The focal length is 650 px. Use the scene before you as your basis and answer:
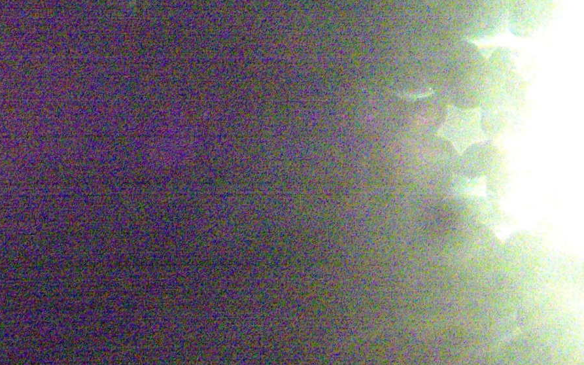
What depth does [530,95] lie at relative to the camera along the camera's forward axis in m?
12.0

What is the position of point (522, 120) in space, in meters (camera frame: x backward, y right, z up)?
(-11.95, 4.15, 1.09)

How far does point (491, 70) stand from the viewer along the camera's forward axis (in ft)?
40.3

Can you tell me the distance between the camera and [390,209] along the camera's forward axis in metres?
9.31

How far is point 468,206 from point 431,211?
153cm

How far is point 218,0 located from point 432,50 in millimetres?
4849

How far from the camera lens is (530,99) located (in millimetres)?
13660

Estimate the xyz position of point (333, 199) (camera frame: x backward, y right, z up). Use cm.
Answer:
(-891, 56, -21)

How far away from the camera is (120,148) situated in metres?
7.24

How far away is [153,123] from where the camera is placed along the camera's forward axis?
21.2 ft

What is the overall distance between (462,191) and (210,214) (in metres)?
3.97

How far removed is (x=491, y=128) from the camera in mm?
13795

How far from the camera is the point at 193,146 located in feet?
26.0

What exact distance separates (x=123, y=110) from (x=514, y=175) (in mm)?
7227

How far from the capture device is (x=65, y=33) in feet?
22.0

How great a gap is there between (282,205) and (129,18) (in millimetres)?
2817

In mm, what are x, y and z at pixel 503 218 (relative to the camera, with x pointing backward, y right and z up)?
(-8668, 2724, -421)
